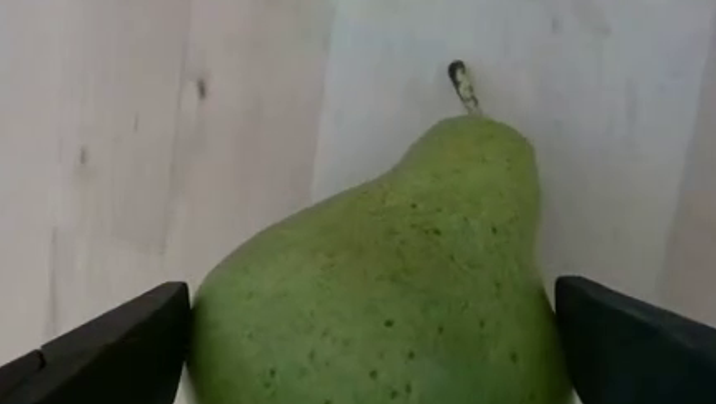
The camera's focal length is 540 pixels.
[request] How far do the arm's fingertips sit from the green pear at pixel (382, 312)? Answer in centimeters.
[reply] That's about 2.4cm.
